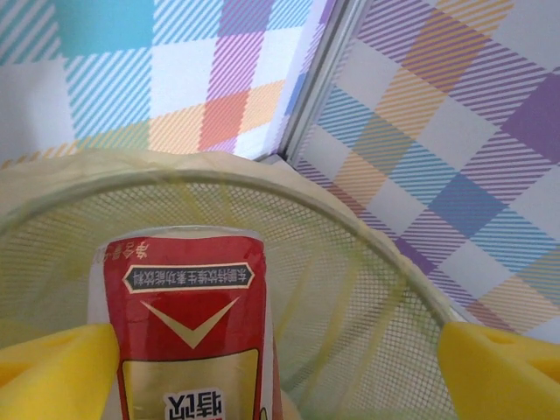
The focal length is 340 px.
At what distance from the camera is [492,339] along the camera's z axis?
0.254ft

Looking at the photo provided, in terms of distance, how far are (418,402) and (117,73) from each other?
36.7cm

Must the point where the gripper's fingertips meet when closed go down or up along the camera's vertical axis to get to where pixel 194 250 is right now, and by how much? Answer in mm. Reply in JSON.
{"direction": "up", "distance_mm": 24}

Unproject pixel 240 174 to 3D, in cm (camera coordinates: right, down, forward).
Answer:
(-2.2, -2.3, 21.7)

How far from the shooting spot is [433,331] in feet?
0.63

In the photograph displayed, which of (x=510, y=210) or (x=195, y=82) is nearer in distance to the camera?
(x=195, y=82)

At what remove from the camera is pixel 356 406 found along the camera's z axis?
0.807ft

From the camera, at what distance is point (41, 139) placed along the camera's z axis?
12.54 inches

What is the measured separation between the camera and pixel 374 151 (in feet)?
2.08

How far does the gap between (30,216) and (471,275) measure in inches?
26.07

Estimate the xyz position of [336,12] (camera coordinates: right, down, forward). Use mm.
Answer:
(97, -314, 538)

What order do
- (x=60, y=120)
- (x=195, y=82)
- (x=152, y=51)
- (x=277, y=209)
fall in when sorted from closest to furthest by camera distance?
(x=277, y=209) < (x=60, y=120) < (x=152, y=51) < (x=195, y=82)

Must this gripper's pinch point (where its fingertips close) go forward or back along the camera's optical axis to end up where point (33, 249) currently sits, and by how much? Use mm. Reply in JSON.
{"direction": "forward", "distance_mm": 75}

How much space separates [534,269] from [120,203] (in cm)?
61.9

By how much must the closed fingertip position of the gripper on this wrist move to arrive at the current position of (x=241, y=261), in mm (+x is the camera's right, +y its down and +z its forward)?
(-10, -21, 8)

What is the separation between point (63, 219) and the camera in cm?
17.5

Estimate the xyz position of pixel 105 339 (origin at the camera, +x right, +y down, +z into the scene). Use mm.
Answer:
(-43, 33, 87)

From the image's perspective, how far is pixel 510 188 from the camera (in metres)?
0.52

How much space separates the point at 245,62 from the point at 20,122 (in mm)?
280

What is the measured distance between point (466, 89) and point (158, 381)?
560 millimetres

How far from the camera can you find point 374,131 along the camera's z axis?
2.030 feet

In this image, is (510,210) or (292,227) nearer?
(292,227)

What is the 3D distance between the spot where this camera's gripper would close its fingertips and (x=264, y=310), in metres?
0.01

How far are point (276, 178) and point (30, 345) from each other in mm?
164

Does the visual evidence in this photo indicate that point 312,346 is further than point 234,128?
No

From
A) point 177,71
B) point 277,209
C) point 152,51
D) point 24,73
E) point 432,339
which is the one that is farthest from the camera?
point 177,71

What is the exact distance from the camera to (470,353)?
79 millimetres
